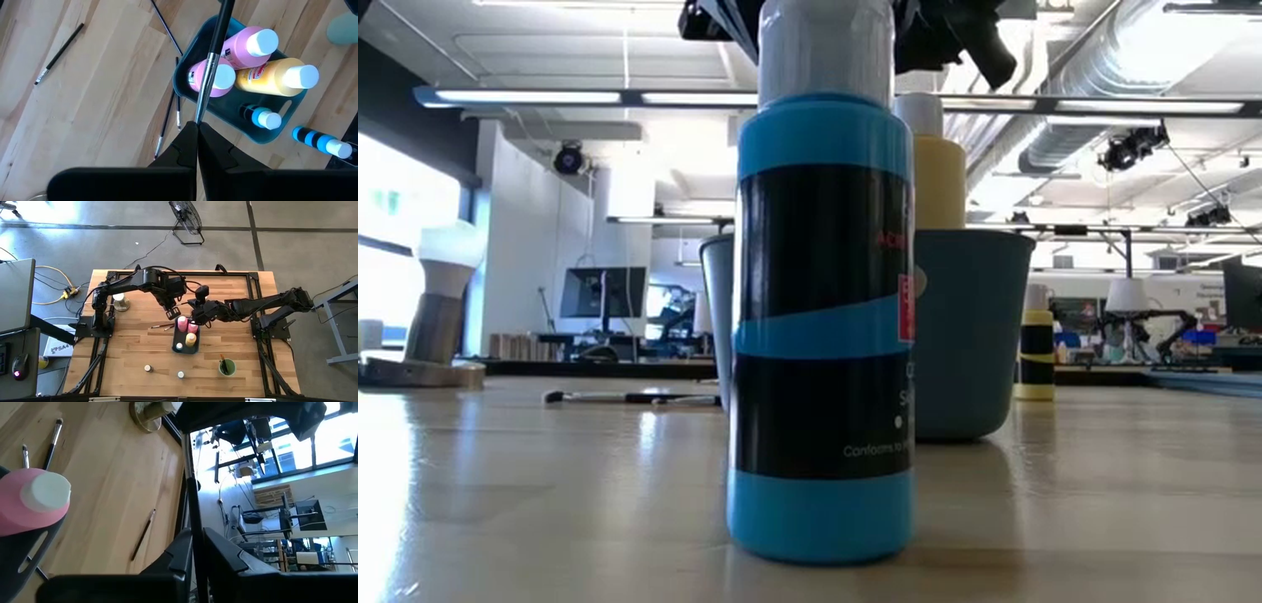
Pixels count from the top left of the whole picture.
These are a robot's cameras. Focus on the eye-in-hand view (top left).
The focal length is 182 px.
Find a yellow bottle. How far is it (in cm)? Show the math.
Location: (274, 78)
Opposite edges: (275, 95), (279, 59)
Apparent size = √((279 − 275)² + (95 − 59)²) = 36 px
Actual size ≈ 4.7 cm
Depth = focal length × actual size / apparent size = 182 × 4.7 / 36 = 23.8 cm
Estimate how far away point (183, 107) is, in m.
0.36
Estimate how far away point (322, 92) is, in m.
0.39
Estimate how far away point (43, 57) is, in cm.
32.6
